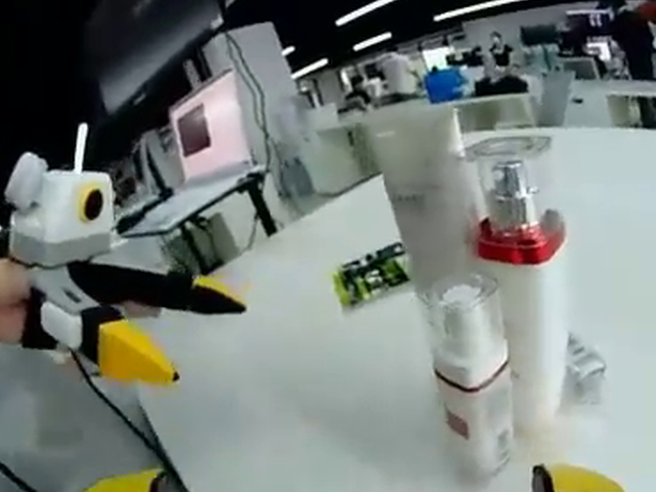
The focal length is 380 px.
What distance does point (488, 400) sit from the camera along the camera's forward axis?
14.3 cm

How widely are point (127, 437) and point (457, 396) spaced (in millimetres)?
329

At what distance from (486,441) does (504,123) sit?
289.3 cm

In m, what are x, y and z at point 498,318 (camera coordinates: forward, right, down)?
(0.140, 0.069, 0.028)

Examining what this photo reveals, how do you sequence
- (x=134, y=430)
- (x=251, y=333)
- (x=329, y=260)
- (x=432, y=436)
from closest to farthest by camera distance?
(x=432, y=436), (x=134, y=430), (x=251, y=333), (x=329, y=260)

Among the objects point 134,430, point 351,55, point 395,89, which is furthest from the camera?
point 351,55

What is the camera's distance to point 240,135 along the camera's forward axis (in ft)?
2.613

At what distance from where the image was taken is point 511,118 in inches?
98.87

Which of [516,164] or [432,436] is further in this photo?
[432,436]

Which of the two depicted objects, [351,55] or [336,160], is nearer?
[336,160]

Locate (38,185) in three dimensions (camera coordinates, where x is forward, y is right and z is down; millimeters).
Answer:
(203, -199, -52)

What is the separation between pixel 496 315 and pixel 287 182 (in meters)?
4.517

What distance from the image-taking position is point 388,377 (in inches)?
11.11

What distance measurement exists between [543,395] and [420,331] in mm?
155

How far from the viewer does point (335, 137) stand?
13.009 feet

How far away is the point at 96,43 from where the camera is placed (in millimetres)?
849

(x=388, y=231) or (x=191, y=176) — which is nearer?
(x=388, y=231)

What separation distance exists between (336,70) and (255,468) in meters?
5.780

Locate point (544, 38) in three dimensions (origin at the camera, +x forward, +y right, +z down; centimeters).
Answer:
(389.2, 277.2, -294.7)

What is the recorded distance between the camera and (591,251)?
332 millimetres

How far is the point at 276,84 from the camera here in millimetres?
4508

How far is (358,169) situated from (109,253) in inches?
157.32

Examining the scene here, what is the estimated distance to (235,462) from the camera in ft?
0.815
